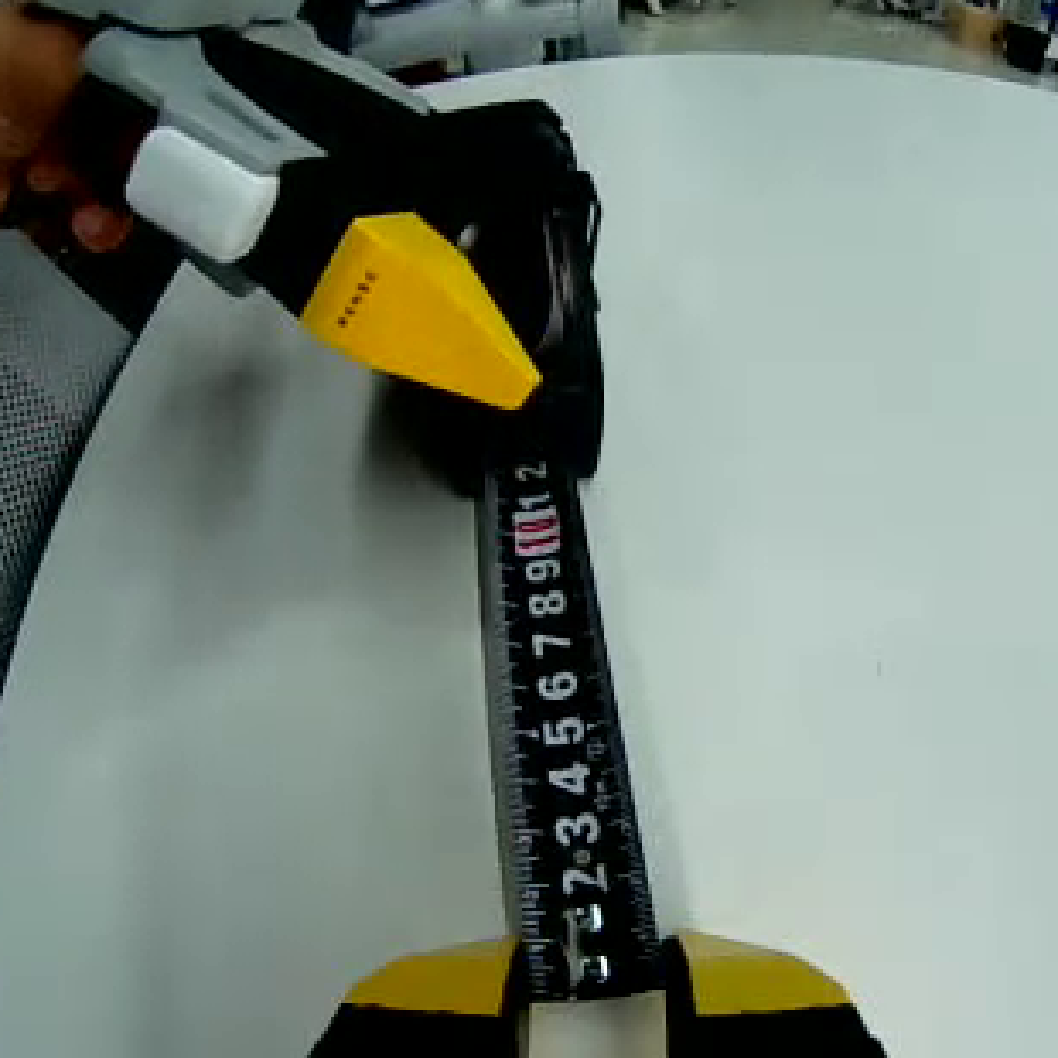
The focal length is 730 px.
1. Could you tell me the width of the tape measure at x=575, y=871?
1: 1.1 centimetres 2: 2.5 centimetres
2: 2.5 centimetres
